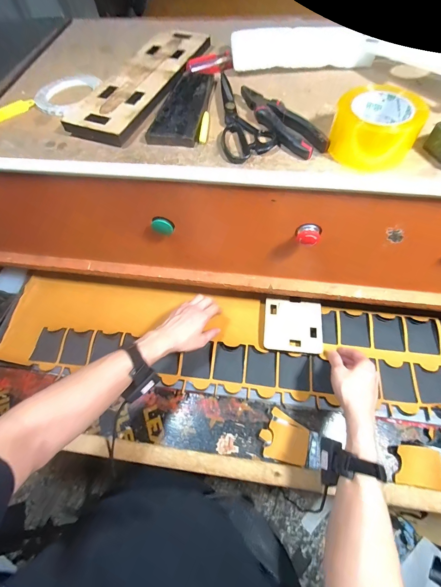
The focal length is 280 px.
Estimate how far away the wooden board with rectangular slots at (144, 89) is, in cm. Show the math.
Opposite edges: (84, 139), (192, 32)
True span parallel to the image plane ≈ 28.0 cm
Span in pixels = sqrt((192 - 84)^2 + (139 - 32)^2) = 152 px
Distance = focal length * true span / span in pixels = 280 * 28.0 / 152 = 51.6 cm
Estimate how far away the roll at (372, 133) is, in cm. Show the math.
Opposite edges: (332, 120), (427, 120)
True span parallel to the image plane ≈ 13.5 cm
Span in pixels = 427 - 332 = 95 px
Distance = focal length * true span / span in pixels = 280 * 13.5 / 95 = 39.8 cm
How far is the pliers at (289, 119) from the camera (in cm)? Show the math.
Opposite edges: (243, 98), (327, 141)
True span parallel to the image plane ≈ 15.0 cm
Span in pixels = sqrt((327 - 243)^2 + (141 - 98)^2) = 94 px
Distance = focal length * true span / span in pixels = 280 * 15.0 / 94 = 44.7 cm
